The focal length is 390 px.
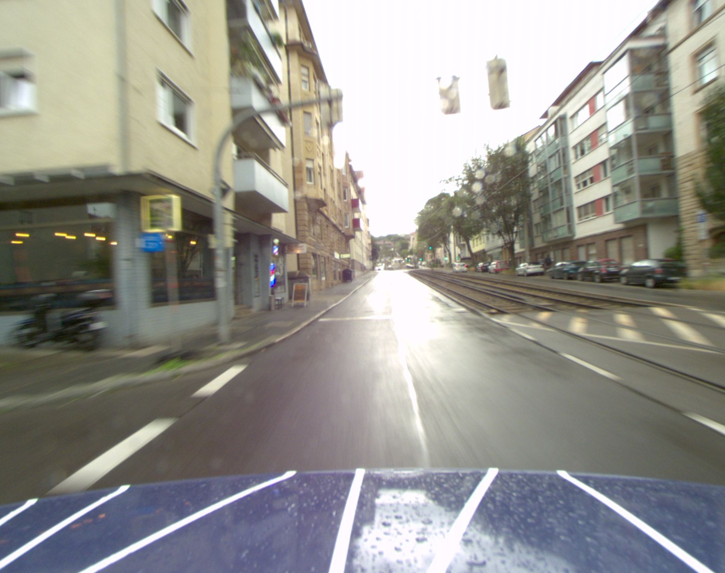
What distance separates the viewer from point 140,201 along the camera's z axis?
8.58m

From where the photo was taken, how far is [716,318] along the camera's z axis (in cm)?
1088

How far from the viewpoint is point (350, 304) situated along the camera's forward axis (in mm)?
19795

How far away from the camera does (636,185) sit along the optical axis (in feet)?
94.1

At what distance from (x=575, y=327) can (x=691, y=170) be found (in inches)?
780

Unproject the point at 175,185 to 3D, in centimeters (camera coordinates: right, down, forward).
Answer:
(-483, -261, 1008)

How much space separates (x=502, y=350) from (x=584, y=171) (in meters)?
33.3

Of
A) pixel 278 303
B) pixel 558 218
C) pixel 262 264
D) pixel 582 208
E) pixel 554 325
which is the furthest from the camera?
pixel 558 218

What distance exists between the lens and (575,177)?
36412mm

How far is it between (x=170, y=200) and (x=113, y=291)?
2.31 m

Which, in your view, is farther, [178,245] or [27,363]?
[178,245]

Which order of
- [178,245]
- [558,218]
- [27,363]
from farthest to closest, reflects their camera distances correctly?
[558,218]
[178,245]
[27,363]

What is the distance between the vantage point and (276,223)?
19.0m

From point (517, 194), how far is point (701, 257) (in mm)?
19798

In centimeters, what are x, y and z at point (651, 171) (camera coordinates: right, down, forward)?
(1931, -773, 2610)

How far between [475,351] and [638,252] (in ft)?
87.1

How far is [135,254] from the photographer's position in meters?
8.45

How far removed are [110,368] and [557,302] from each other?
17.9 metres

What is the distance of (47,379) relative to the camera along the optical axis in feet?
21.8

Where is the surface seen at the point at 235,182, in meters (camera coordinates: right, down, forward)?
(-4.05, -3.34, 12.37)

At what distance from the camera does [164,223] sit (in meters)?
6.80

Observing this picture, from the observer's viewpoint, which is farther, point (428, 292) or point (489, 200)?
point (489, 200)

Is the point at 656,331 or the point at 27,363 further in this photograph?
the point at 656,331
